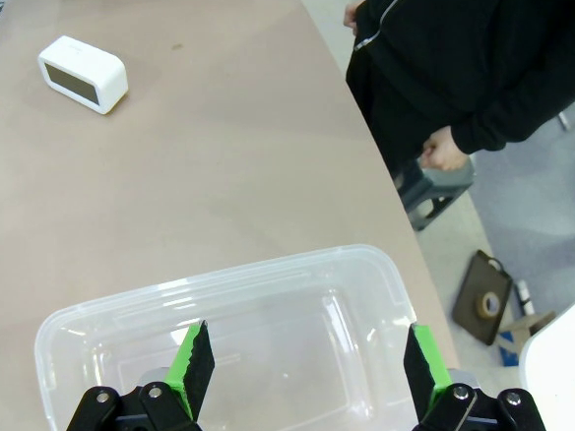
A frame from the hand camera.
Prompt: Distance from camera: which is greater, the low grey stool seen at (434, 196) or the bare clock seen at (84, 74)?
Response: I'd go with the low grey stool.

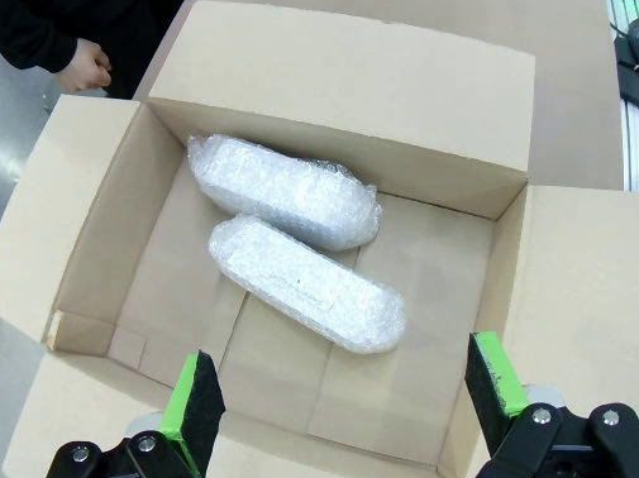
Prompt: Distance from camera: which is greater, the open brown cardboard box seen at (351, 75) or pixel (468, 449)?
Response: I'd go with the open brown cardboard box seen at (351, 75).

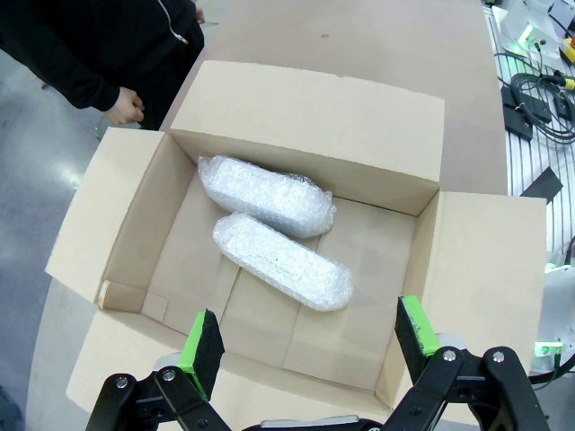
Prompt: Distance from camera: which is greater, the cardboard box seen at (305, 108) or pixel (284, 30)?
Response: I'd go with pixel (284, 30).

